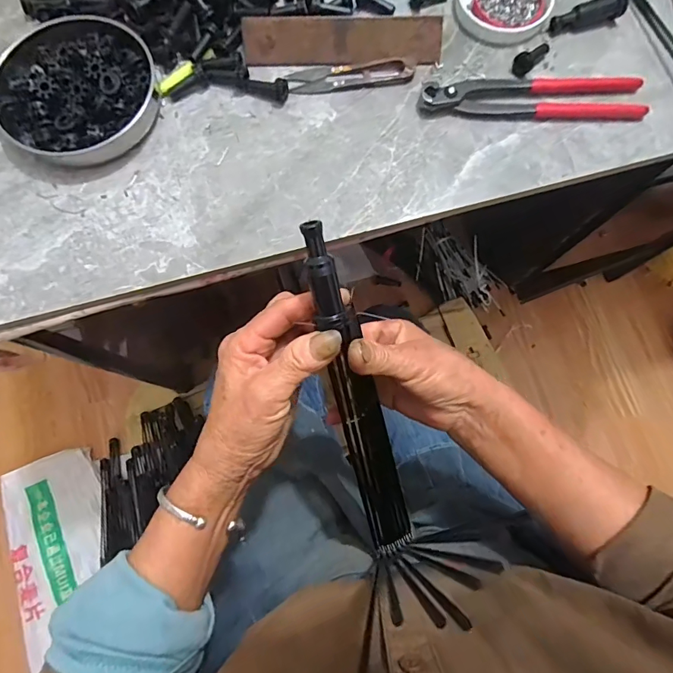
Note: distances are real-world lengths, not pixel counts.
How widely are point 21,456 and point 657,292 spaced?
1.758 metres

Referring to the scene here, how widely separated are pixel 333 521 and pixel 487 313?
32.72 inches

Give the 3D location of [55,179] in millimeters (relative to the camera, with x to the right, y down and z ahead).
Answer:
(-251, -141, 387)

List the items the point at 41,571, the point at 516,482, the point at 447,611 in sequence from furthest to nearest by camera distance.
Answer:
1. the point at 41,571
2. the point at 516,482
3. the point at 447,611

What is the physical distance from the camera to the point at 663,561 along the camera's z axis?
0.906ft

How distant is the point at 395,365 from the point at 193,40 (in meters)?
0.371

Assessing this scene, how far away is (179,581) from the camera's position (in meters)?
0.271

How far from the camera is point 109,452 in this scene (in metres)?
1.096

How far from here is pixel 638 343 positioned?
118.4cm

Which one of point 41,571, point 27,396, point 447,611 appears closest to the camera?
point 447,611

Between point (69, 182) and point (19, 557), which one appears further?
point (19, 557)

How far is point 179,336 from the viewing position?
70.6 cm

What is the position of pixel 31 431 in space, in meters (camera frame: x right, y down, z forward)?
(-0.800, 0.250, 1.133)

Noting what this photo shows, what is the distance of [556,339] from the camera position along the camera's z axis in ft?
3.831

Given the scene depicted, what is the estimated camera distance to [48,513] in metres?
1.060

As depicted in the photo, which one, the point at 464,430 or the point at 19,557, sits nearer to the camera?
the point at 464,430

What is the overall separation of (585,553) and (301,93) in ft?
1.461

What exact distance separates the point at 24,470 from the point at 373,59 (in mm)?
1201

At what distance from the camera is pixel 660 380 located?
1161 mm

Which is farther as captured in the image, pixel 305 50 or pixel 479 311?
pixel 479 311

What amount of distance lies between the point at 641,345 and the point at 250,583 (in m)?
1.205

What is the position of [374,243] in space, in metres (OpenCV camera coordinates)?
(0.101, -0.249, 1.158)

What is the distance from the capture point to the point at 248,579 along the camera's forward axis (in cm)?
43.9
